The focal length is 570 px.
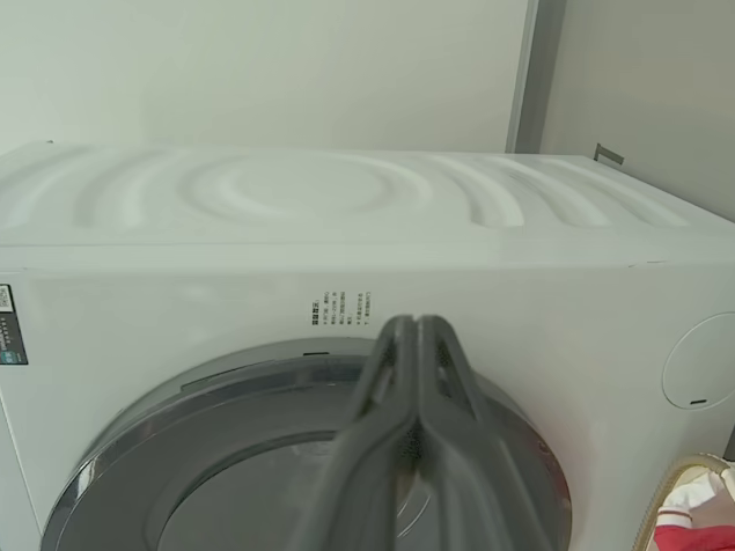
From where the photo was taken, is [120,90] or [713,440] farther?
[120,90]

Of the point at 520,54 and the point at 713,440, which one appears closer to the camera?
the point at 713,440

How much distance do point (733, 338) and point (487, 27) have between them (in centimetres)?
65.2

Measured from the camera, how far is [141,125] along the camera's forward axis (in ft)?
3.052

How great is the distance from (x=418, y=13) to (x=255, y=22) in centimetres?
24.7

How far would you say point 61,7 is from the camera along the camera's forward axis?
0.855 meters

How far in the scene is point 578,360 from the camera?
44.4cm

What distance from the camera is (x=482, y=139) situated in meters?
0.986

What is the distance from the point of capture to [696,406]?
1.549ft

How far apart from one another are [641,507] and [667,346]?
0.171m

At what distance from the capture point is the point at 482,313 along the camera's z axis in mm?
411

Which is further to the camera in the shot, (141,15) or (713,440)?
(141,15)

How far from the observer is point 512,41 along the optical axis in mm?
931

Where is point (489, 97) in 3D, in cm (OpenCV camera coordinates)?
(20.1, -29.1, 95.7)

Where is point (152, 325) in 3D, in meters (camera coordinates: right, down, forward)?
(-0.140, 0.034, 0.374)

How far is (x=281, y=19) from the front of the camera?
2.921ft

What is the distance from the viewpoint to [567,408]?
461 millimetres

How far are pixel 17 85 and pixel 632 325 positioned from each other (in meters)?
0.912

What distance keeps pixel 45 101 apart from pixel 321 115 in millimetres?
412

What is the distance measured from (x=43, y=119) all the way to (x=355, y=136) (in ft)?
1.566

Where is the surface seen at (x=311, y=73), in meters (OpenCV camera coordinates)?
(-0.086, -0.312, 0.922)
